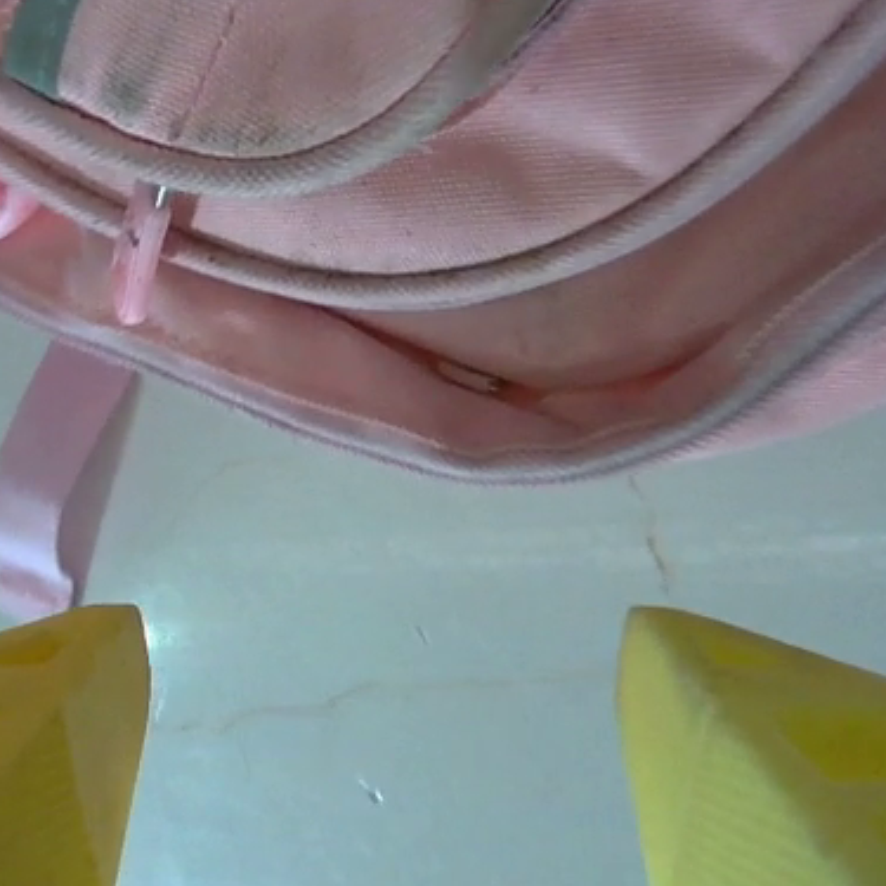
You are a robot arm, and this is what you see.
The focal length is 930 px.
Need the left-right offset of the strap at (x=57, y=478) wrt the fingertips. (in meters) left: 0.086 meters
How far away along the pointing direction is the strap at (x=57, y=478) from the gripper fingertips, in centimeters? 13.3 centimeters
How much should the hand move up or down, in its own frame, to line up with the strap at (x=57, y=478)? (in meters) down: 0.076 meters
